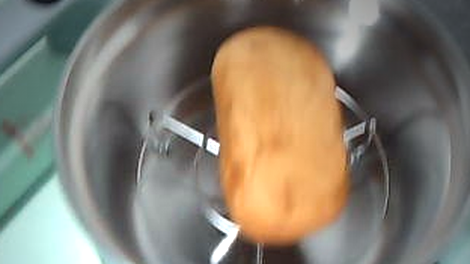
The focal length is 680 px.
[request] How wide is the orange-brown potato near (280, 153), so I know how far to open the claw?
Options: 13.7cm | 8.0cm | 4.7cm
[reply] 4.7cm
